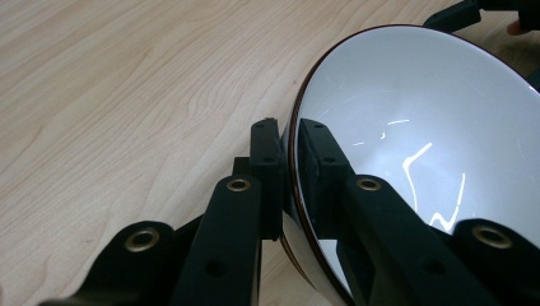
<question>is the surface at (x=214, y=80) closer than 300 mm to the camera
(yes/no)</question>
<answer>Yes.</answer>
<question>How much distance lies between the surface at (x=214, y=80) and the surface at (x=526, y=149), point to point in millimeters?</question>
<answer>220</answer>
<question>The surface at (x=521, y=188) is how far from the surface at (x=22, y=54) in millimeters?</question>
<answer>398</answer>
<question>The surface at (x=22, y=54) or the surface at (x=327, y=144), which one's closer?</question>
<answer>surface at (x=327, y=144)</answer>
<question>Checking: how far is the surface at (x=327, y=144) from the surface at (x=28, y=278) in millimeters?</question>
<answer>230</answer>
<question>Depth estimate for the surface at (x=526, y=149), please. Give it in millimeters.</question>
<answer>146</answer>
